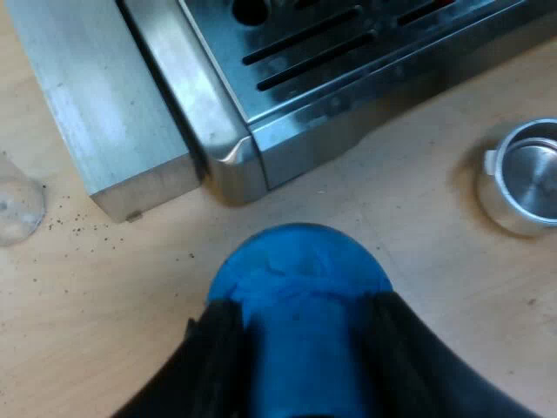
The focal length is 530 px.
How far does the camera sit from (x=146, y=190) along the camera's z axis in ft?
0.893

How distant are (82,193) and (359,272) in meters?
0.220

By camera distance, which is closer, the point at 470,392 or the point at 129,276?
the point at 470,392

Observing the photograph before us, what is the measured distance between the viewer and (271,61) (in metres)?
0.263

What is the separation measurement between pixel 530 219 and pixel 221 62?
0.176m

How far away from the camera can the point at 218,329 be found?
0.325 ft

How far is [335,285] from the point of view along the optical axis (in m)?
0.121

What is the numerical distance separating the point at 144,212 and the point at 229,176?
0.209 ft

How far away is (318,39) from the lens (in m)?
0.268

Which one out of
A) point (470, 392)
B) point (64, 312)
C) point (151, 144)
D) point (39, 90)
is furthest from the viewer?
point (39, 90)

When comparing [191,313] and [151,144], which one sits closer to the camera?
[151,144]

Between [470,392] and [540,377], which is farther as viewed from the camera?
[540,377]

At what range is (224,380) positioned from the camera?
0.099 m

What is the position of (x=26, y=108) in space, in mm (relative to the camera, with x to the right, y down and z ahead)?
(-151, -66, 310)

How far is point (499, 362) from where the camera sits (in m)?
0.290

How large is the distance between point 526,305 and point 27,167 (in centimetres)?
29.2

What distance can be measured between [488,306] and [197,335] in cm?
24.0

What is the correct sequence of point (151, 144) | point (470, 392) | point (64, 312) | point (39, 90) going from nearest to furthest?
point (470, 392), point (151, 144), point (64, 312), point (39, 90)

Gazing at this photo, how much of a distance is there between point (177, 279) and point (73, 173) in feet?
0.281

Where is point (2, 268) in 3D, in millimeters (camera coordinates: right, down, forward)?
(-153, 25, 287)

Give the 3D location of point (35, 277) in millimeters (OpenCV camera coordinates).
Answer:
(-135, 30, 287)

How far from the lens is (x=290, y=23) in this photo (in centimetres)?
26.9

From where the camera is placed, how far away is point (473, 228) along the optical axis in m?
0.308
